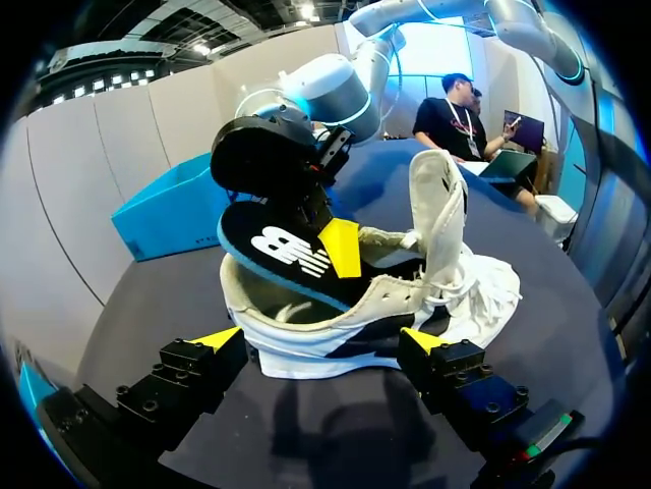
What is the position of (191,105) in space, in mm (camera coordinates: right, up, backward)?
(-1463, 1600, -1652)

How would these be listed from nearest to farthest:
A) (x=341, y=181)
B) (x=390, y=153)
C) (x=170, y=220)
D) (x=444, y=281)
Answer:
(x=444, y=281) → (x=170, y=220) → (x=341, y=181) → (x=390, y=153)

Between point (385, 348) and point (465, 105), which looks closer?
point (385, 348)

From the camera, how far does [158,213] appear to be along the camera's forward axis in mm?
323

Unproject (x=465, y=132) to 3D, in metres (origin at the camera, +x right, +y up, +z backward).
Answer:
(0.901, 0.740, -0.998)

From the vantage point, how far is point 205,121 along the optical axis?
187.2 centimetres

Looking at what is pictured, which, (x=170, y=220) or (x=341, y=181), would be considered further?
(x=341, y=181)

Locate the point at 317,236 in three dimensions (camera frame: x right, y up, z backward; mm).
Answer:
(-4, 9, -155)

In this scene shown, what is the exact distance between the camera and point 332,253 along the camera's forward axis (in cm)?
14.4

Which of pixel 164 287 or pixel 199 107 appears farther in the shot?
pixel 199 107

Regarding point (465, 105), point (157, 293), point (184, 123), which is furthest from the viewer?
point (184, 123)

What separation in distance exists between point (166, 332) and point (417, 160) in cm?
35.5

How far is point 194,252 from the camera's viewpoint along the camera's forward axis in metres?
0.381

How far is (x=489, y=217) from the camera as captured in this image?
0.325 metres

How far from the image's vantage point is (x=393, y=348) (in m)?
0.134

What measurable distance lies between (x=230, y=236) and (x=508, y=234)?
1.370 feet

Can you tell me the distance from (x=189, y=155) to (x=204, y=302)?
2.435 m

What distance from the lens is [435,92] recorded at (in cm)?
140.1

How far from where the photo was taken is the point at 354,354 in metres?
0.139

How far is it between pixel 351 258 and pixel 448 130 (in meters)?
1.388

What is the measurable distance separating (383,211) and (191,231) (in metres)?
0.370

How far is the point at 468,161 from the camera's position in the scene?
104.3 centimetres

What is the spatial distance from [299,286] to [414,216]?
0.327 ft
